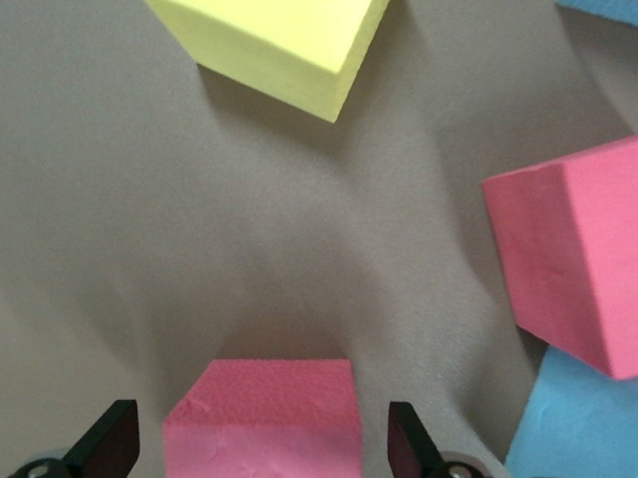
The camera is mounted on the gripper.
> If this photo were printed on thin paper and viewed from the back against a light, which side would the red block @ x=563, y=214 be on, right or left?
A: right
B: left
B
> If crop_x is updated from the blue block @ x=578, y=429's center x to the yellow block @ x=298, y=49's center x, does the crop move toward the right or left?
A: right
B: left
B
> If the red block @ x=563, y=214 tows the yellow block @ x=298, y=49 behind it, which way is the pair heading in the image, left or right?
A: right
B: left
A
